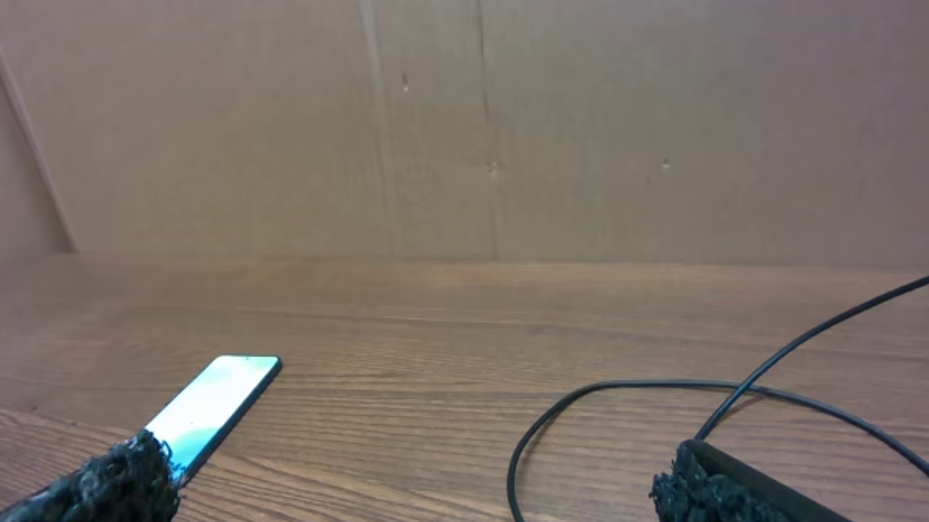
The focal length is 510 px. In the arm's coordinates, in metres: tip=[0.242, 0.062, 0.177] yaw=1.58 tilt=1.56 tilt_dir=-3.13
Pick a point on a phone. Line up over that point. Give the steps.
Phone: at (192, 426)
Going straight down, the gripper lands: below the image
Gap right in the image ≈ -0.219 m
Gap up in the image ≈ 0.247 m
Image right, in the arm's axes = (cos(yaw), sin(yaw)) = (cos(1.58), sin(1.58)) = (-0.009, 1.000)
Image up, in the arm's axes = (-sin(yaw), cos(yaw)) = (-1.000, -0.009)
Move = gap right × image right + gap up × image up = -0.219 × (-0.009, 1.000) + 0.247 × (-1.000, -0.009) = (-0.245, -0.221) m
New position = tip + move = (0.242, 0.062) + (-0.245, -0.221) = (-0.003, -0.159) m
Length of the move = √((-0.245)² + (-0.221)²) = 0.330 m
Already lined up (within 0.02 m)? 0.330 ≥ 0.02, so no
